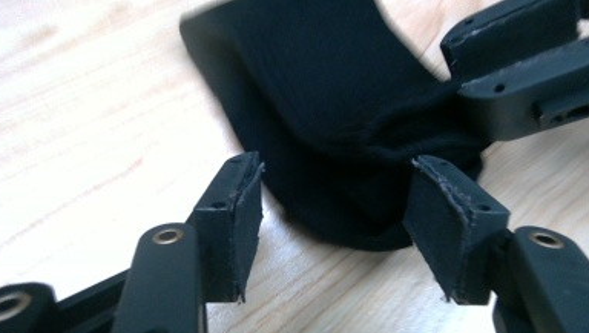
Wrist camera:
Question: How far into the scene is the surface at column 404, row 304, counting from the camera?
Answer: 105 mm.

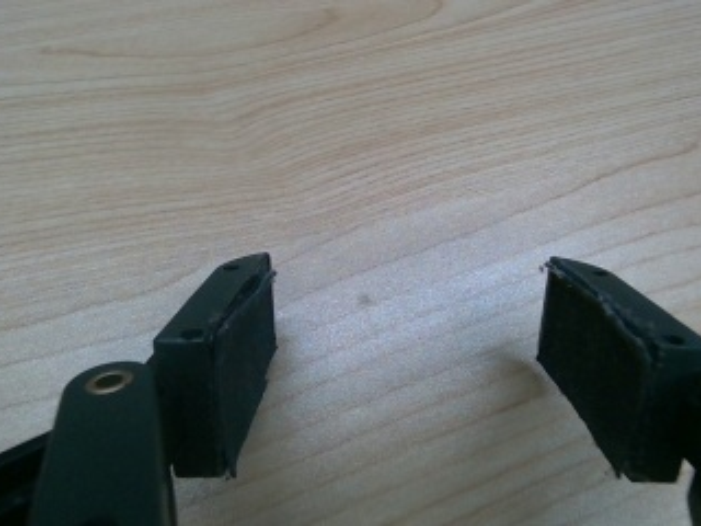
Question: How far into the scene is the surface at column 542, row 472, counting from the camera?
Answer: 96 mm.

